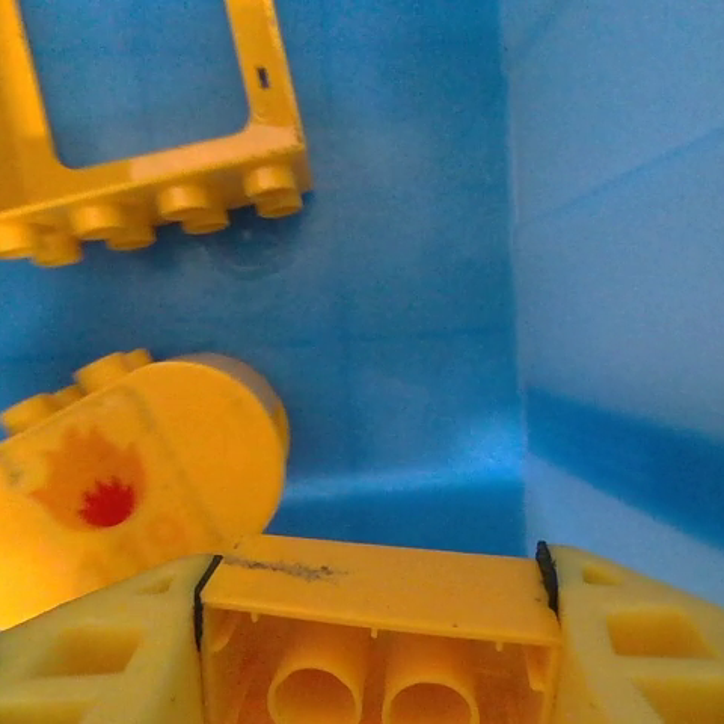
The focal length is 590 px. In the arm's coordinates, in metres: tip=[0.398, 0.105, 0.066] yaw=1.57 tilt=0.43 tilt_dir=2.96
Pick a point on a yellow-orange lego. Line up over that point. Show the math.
Yellow-orange lego: at (382, 634)
Going straight down, the gripper lands at: (370, 585)
Error right in the picture ≈ 0.000 m
Error up in the picture ≈ 0.001 m
Picture right, in the arm's axes = (cos(yaw), sin(yaw)) = (cos(1.57), sin(1.57)) = (0.001, 1.000)
Picture up, in the arm's axes = (-sin(yaw), cos(yaw)) = (-1.000, 0.001)
Move = error right × picture right + error up × picture up = 0.000 × (0.001, 1.000) + 0.001 × (-1.000, 0.001) = (-0.001, 0.000) m
Target = tip + move = (0.398, 0.105) + (-0.001, 0.000) = (0.397, 0.105) m
Length of the move = √((-0.001)² + 0.000²) = 0.001 m
Lined up before moving (within 0.02 m)? 0.001 < 0.02, so yes
